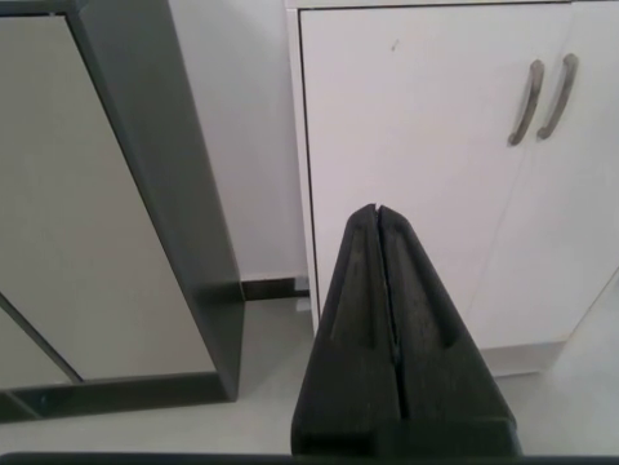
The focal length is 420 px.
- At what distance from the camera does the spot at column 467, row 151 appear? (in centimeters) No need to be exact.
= 52
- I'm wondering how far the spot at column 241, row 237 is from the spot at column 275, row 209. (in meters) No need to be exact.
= 0.12
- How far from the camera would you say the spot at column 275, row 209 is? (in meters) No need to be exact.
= 0.99
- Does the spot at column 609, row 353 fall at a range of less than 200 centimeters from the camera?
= Yes
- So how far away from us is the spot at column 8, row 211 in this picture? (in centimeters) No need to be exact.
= 57
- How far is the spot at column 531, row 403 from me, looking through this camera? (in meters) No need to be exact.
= 0.97
